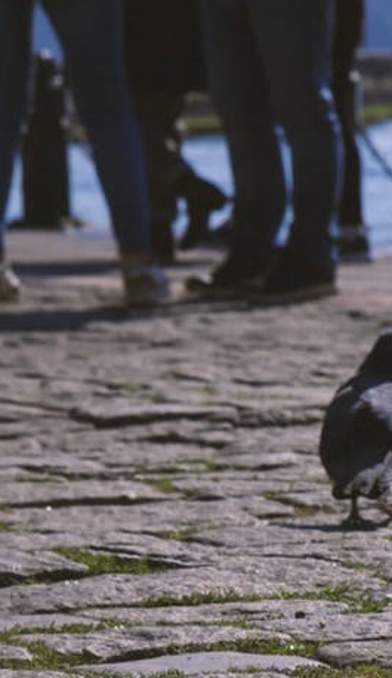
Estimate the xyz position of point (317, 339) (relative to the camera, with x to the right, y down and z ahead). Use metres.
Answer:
(0.31, 0.00, 12.98)

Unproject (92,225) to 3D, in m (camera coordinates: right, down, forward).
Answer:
(-0.50, -0.55, 24.37)

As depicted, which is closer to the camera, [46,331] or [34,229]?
[46,331]

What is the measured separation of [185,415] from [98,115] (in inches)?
154

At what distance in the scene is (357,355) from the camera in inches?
478

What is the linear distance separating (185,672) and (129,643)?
36cm

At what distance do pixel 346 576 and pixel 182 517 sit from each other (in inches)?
41.1

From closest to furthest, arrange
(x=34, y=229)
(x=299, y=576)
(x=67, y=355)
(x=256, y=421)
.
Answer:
(x=299, y=576), (x=256, y=421), (x=67, y=355), (x=34, y=229)

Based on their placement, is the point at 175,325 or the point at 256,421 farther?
the point at 175,325

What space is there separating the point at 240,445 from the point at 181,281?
7.48m

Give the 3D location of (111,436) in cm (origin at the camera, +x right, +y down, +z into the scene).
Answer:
(-16, 19, 980)

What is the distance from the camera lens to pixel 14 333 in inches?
537

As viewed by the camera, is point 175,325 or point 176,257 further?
point 176,257

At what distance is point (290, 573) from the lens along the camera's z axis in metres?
6.84

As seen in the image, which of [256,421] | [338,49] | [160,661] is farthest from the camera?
[338,49]

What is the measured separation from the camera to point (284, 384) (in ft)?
36.5

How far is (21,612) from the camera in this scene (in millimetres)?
6420

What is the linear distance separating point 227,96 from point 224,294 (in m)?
0.65

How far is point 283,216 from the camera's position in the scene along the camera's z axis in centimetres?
1570

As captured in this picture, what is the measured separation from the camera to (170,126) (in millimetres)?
17975

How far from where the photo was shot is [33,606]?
648 centimetres

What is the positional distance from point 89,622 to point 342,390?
6.16 feet

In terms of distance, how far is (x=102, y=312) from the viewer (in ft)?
48.5
